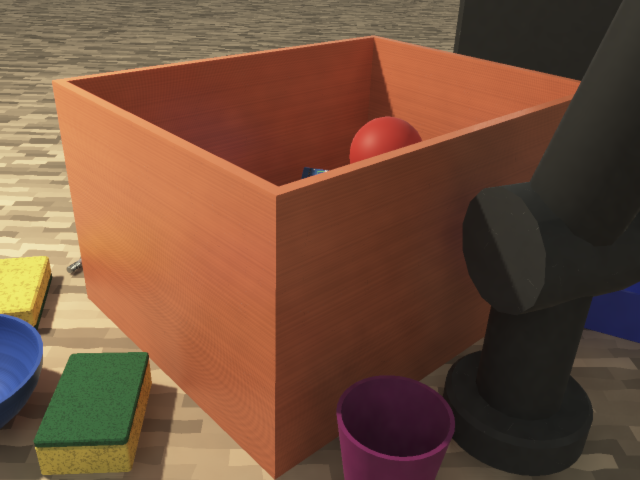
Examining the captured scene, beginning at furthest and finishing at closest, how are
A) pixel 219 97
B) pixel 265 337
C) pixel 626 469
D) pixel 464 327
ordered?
1. pixel 219 97
2. pixel 464 327
3. pixel 626 469
4. pixel 265 337

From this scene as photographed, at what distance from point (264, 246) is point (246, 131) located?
1.134ft

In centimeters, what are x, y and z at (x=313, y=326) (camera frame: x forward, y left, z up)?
(40.3, 0.4, -5.6)

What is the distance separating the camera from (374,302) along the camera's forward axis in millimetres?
443

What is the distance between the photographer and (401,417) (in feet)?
1.41

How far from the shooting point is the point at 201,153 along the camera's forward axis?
0.39 meters

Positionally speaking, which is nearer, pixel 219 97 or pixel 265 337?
pixel 265 337

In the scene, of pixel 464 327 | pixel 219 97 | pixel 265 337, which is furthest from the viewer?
pixel 219 97

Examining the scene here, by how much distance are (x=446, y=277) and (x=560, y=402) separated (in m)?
0.12

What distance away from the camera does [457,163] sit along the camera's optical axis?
449 millimetres

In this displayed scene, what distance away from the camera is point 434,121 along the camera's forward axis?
73.1 centimetres

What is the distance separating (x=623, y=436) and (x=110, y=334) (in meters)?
0.45

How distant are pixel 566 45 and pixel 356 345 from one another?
0.70m

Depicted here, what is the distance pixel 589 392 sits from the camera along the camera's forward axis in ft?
1.75

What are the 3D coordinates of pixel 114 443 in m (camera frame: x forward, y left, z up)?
(0.425, 0.140, -0.139)

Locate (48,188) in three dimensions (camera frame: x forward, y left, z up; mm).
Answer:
(861, 376, 71)

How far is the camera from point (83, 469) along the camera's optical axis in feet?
1.42

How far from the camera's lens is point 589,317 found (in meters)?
0.61

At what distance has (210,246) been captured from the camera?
0.41m

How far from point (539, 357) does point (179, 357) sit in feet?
0.90

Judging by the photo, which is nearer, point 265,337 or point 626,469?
point 265,337

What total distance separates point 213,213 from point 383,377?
6.25 inches

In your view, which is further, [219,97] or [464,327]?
[219,97]
